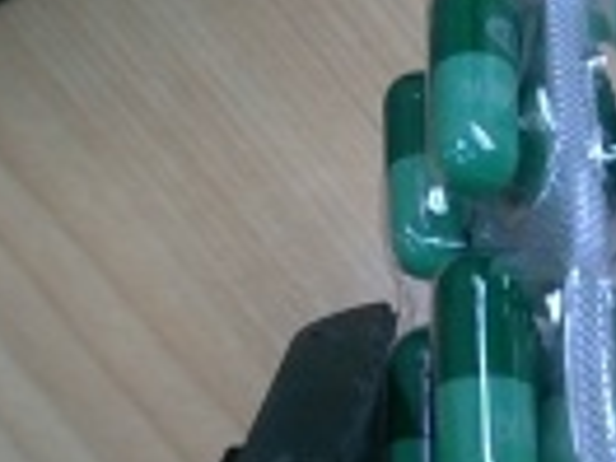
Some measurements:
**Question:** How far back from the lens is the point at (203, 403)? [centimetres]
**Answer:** ~17.9 cm.

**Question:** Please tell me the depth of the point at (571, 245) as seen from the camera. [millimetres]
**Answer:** ~86 mm.

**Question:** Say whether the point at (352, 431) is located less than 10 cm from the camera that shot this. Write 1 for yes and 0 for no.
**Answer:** 1

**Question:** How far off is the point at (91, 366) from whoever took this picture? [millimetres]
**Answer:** ~185 mm.

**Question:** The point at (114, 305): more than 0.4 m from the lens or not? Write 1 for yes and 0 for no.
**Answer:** 0

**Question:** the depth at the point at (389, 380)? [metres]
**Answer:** ~0.090 m.

